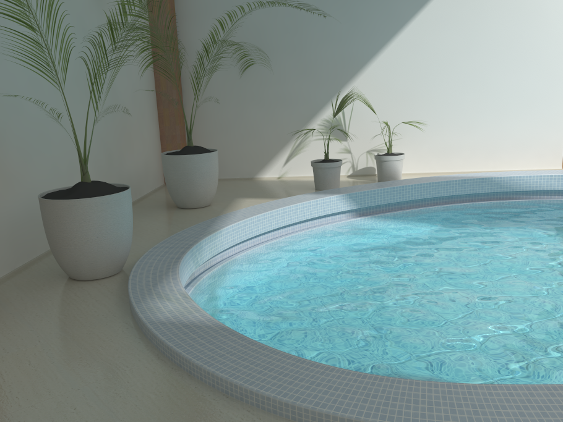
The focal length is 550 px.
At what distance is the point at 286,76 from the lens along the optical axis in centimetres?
788

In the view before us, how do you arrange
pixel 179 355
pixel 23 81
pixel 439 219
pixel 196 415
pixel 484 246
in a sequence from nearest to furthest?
pixel 196 415, pixel 179 355, pixel 23 81, pixel 484 246, pixel 439 219

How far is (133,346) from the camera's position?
297 centimetres

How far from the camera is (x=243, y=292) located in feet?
14.4

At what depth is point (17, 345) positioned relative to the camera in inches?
120

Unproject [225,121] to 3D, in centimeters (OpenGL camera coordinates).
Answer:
(-83, 132, -812)

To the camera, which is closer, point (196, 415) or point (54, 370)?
point (196, 415)

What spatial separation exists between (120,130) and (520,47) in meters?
5.40

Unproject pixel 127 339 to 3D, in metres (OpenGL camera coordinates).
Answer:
(-0.86, -0.72, -3.06)

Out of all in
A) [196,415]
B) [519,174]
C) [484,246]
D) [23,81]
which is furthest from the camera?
[519,174]

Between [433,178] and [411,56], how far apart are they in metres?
1.79

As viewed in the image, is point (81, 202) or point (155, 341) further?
point (81, 202)

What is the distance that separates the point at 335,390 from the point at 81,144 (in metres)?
4.17

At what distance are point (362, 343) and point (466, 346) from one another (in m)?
0.62

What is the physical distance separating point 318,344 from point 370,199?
3.45 m

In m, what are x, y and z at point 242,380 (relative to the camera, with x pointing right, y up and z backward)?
(-0.17, -0.75, -2.42)

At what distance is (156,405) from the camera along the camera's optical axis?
2403 mm

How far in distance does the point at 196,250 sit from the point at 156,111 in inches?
149

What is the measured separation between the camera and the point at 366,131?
313 inches

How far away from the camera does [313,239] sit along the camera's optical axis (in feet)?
19.1

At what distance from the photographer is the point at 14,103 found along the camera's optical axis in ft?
14.4

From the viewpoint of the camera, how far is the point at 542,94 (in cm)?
760

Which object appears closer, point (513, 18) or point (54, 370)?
point (54, 370)
